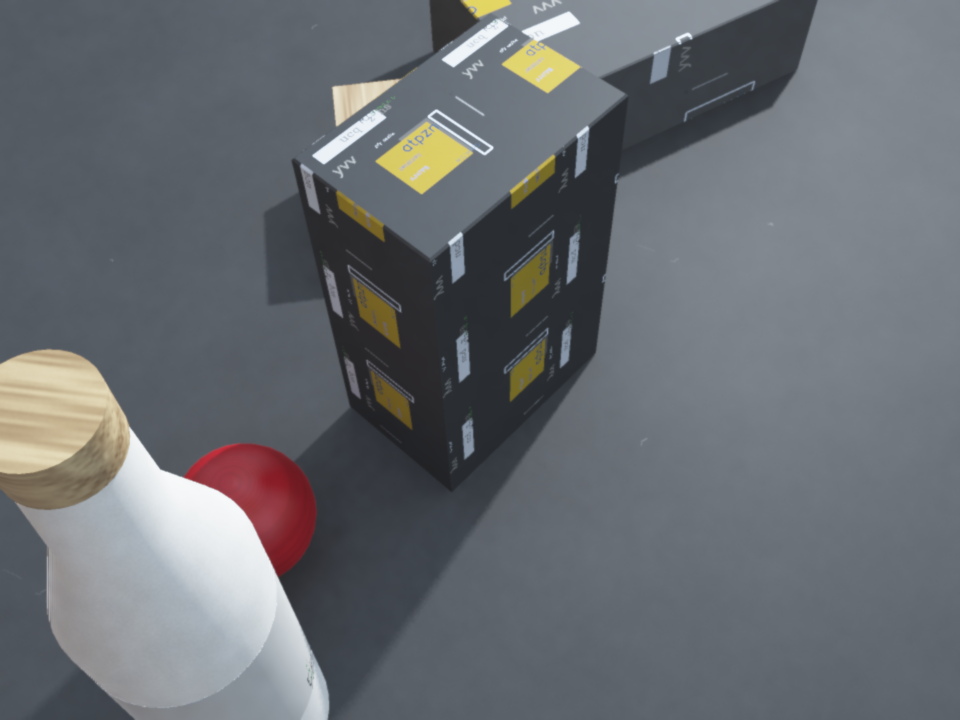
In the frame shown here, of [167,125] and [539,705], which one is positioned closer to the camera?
[539,705]

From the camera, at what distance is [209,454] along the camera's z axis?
16.87 inches

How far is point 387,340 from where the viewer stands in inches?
15.91

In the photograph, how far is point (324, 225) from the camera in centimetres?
37.5

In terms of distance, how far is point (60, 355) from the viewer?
0.767 feet

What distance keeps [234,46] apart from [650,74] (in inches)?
9.69

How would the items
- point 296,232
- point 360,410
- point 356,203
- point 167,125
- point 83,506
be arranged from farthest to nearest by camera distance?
point 167,125 → point 296,232 → point 360,410 → point 356,203 → point 83,506

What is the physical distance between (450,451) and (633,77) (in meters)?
0.22

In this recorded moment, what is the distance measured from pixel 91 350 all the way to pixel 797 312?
13.22 inches

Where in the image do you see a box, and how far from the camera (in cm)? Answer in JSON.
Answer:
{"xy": [466, 241], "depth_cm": 34.4}

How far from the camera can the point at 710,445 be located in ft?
1.57

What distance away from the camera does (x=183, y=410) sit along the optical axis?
49.5 cm

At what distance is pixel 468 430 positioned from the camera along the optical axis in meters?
0.44

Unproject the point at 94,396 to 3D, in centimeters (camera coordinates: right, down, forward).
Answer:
(-8.1, 0.8, 22.8)

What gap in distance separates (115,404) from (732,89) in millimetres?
442

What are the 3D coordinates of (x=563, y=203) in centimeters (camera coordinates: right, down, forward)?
(2.9, -5.5, 38.3)

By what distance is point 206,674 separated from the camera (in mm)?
297

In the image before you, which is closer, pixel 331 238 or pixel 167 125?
pixel 331 238
